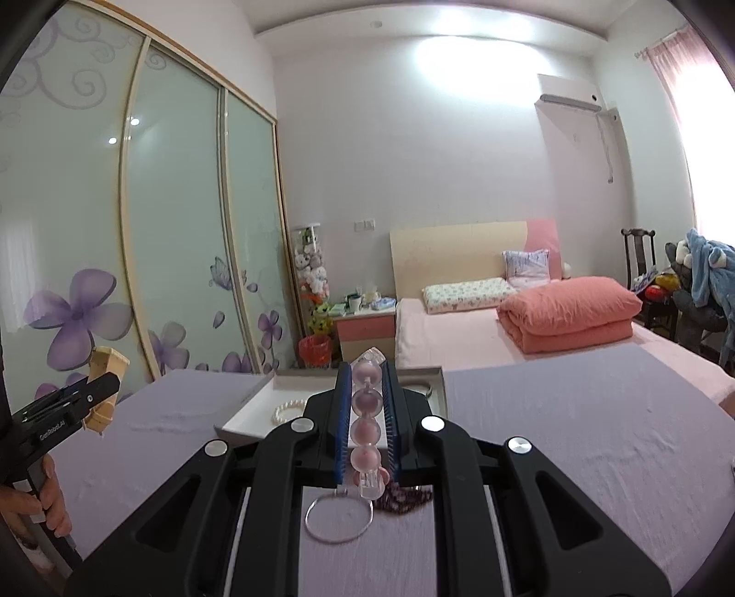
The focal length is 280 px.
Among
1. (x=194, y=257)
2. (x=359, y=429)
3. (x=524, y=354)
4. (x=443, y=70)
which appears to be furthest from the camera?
(x=443, y=70)

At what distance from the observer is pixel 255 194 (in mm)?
1877

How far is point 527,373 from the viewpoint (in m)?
0.433

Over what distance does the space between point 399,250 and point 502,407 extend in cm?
195.6

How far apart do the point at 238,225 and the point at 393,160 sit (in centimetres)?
134.2

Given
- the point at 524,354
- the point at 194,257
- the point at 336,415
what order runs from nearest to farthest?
the point at 336,415 → the point at 524,354 → the point at 194,257

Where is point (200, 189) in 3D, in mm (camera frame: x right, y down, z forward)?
(-924, -598, 1290)

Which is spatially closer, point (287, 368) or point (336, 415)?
point (336, 415)

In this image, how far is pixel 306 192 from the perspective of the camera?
7.551 feet

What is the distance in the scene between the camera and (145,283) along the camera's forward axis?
3.002 ft

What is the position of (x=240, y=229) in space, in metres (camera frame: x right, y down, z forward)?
(-0.822, -0.445, 1.675)

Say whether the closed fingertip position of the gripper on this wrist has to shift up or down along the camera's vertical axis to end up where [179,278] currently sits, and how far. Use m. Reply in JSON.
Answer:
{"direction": "up", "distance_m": 0.128}

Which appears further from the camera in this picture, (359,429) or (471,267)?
(471,267)

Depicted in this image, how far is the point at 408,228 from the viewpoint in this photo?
2248 millimetres

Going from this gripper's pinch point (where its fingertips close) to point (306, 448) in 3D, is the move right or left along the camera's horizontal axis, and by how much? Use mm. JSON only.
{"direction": "left", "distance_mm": 17}

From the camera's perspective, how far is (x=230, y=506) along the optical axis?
49mm

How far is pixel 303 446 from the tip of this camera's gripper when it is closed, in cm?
6.6

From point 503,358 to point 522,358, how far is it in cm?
8.9

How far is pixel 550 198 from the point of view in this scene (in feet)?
6.561

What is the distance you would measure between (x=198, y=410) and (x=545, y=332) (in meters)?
1.225

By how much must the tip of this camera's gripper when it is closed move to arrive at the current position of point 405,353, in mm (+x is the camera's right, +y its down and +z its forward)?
(181, 231, 1223)

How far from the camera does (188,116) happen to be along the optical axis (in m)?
1.096

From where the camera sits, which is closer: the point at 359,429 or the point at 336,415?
the point at 336,415

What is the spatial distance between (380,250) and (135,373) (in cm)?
194.5

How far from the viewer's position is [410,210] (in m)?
2.218

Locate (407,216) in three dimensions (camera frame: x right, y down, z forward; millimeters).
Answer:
(324, -659, 2231)

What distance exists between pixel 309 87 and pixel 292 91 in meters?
0.175
